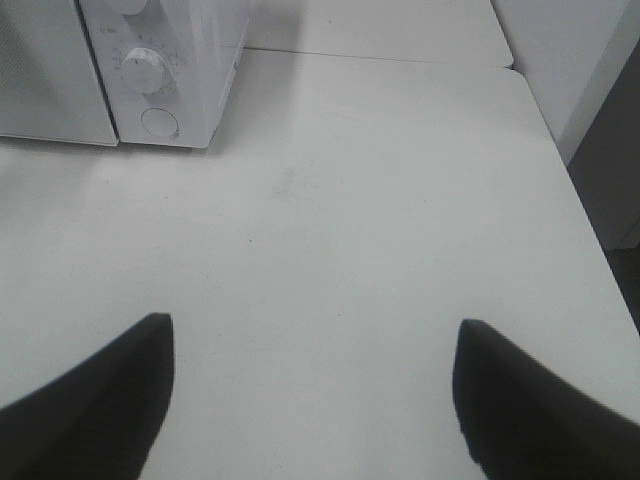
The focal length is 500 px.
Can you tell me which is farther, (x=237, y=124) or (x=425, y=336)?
(x=237, y=124)

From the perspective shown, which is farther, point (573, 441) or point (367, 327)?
point (367, 327)

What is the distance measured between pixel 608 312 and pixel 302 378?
0.267m

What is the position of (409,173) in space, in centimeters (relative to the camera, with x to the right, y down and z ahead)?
(9.5, -5.1, 53.5)

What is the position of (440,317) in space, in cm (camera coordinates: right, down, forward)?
(10.0, 8.0, 41.6)

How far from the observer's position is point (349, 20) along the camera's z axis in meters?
0.761

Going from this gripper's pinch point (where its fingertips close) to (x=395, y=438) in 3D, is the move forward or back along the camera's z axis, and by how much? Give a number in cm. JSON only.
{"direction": "forward", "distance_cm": 22.8}

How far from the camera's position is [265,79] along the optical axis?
64.1 centimetres

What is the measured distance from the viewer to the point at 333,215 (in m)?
0.488

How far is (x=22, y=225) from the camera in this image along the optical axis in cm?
46.2

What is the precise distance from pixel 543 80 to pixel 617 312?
329 millimetres

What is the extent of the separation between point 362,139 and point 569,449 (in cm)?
50.9

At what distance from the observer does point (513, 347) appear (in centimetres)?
10.5

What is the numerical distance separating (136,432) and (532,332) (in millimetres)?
382

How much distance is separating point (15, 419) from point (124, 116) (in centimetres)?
47.2

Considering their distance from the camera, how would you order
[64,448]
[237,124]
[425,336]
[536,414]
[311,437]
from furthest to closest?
[237,124] → [425,336] → [311,437] → [536,414] → [64,448]

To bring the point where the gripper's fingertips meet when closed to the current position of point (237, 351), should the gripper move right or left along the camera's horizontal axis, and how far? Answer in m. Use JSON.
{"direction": "left", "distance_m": 0.064}

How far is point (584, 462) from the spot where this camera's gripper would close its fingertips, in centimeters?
6.1

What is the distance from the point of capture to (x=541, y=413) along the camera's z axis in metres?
0.086

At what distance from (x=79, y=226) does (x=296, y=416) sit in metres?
0.268

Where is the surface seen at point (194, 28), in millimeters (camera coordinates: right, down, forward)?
(-109, -167, 435)

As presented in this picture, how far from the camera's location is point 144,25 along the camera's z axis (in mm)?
427

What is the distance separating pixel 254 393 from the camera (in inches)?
14.37

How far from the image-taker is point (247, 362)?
0.381m

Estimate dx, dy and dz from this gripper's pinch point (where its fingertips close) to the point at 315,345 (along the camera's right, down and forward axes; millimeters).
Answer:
(-4, 66, 272)

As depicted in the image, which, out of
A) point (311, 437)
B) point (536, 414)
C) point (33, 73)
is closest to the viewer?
point (536, 414)
